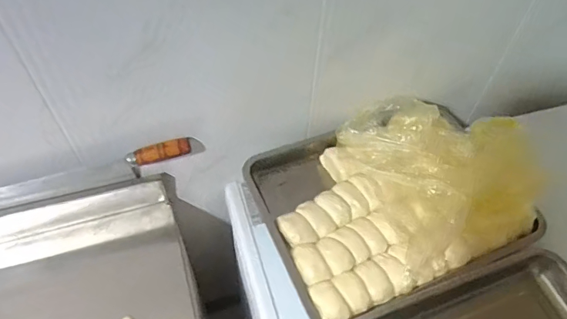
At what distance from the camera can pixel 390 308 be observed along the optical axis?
623mm

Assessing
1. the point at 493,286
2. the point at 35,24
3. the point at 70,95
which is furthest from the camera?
the point at 493,286

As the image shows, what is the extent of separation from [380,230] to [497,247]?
0.184m

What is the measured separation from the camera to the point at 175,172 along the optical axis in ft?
2.763

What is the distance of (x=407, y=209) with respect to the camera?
706mm

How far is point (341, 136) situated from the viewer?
770mm

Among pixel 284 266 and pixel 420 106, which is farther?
pixel 420 106

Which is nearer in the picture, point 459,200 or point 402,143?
point 459,200

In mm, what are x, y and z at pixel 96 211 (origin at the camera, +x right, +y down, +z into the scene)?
(-348, 97, 798)

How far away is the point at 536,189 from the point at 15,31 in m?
0.775

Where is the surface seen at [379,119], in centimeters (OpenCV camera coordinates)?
(16.8, -7.0, 75.2)

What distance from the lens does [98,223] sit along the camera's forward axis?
0.809 metres

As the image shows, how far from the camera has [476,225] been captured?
2.222 ft

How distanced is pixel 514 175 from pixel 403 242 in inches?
8.32

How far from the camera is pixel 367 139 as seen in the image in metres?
0.752

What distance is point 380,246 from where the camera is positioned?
2.235ft

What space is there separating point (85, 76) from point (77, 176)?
8.15 inches

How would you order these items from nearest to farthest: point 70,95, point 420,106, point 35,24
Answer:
point 35,24 → point 70,95 → point 420,106

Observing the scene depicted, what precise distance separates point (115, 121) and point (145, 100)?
0.057 m

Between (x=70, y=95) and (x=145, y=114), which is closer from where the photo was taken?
(x=70, y=95)

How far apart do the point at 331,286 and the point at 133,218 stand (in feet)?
1.348

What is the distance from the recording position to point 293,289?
644 millimetres

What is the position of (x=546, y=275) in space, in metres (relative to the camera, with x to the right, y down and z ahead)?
(0.412, 0.182, 0.671)
